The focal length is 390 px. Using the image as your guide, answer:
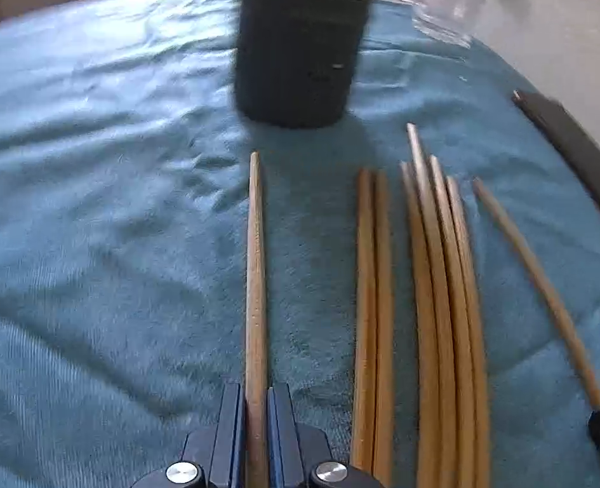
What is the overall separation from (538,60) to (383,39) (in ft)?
1.108

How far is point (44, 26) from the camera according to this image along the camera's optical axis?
31.9cm

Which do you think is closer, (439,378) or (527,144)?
(439,378)

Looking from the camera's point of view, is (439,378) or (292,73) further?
(292,73)

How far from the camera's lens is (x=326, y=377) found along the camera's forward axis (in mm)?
133

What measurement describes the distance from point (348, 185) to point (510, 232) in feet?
0.323

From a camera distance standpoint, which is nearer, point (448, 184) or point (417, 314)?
point (417, 314)

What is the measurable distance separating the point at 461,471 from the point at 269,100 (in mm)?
201

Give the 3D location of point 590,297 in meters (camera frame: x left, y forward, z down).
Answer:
(-0.178, 0.188, 0.025)

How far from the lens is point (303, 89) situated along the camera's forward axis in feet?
0.670

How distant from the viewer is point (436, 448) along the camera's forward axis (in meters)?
0.120

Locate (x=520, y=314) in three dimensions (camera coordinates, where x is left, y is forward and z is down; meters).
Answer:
(-0.110, 0.169, 0.031)

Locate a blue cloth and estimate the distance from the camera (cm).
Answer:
(38, 253), 14.4 cm

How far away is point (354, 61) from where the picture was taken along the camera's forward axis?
206mm

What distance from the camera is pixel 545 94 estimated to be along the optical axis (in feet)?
1.638

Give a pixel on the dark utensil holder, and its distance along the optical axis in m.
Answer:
[298, 43], 0.182 m

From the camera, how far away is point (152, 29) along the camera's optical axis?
308mm

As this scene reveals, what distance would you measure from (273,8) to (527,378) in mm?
208

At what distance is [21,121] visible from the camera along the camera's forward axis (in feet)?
0.662
